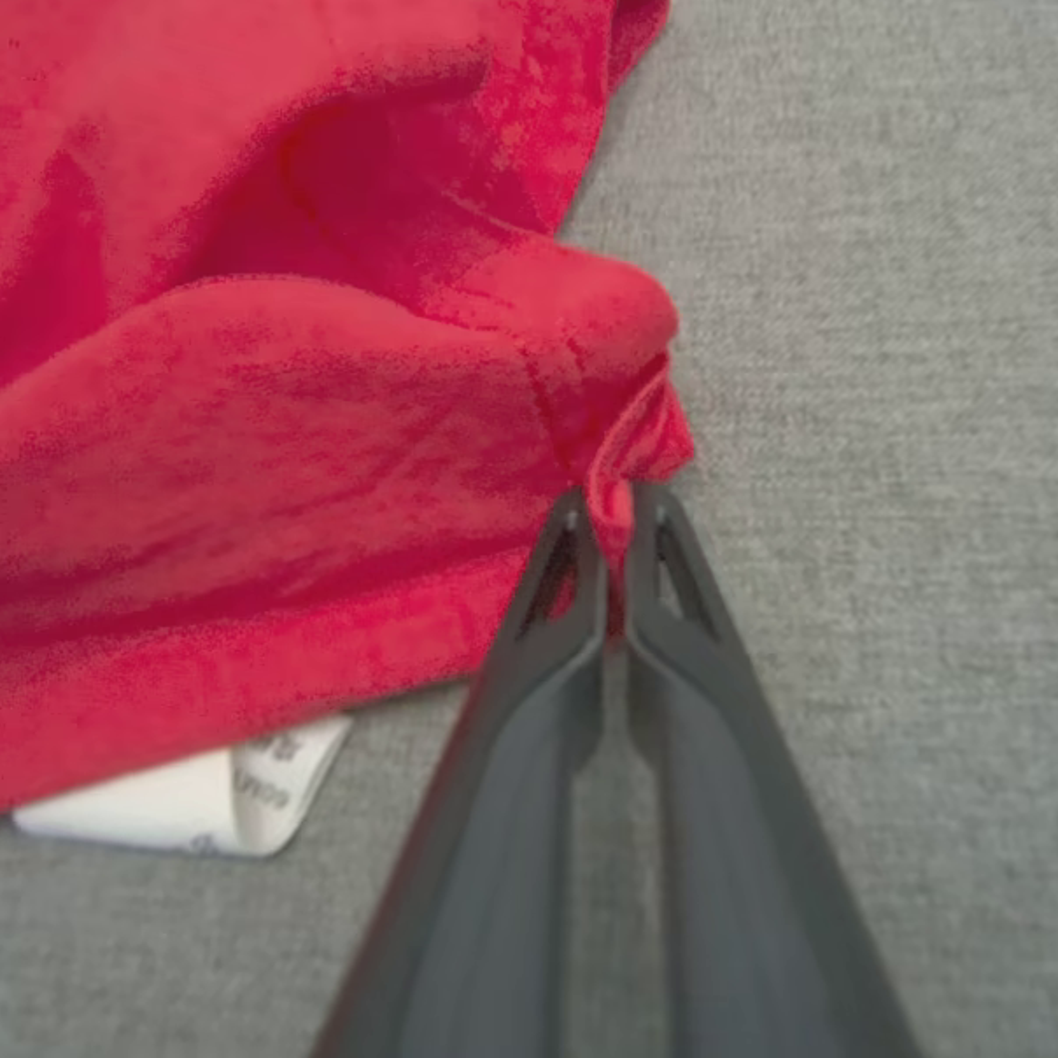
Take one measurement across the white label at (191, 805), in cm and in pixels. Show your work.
Actual span ≈ 1.0 cm
Edge pixels: (179, 761), (205, 852)
Span in pixels = √((205 - 179)² + (852 - 761)²) = 95 px
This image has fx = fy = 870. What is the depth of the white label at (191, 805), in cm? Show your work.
Depth = focal length · actual span / span in pixels = 870 · 1.0 / 95 = 9.2 cm
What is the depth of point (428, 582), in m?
0.101
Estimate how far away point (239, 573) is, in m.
0.099
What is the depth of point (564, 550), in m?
0.092
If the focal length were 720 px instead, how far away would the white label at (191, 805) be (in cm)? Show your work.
Depth = focal length · actual span / span in pixels = 720 · 1.0 / 95 = 7.6 cm
